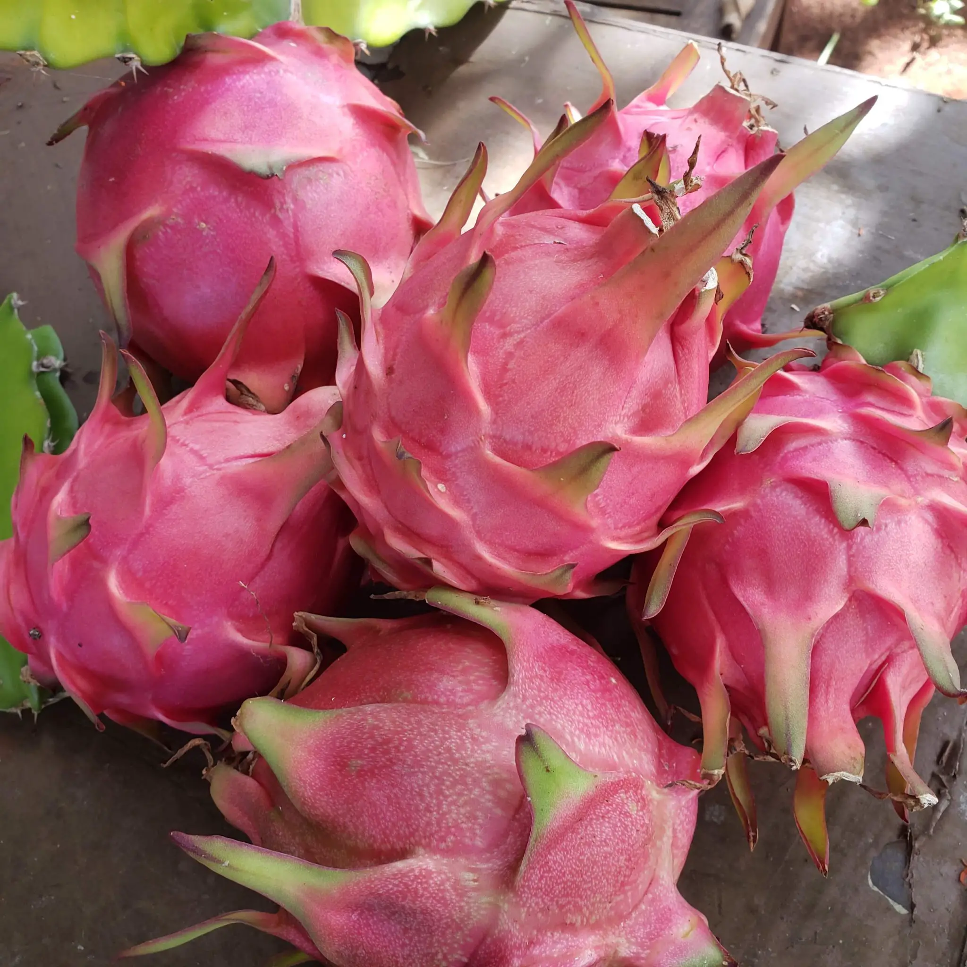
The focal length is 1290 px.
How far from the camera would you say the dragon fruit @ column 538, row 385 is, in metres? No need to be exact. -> ~0.32 m
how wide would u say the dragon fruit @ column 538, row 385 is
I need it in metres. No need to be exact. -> ~0.11 m
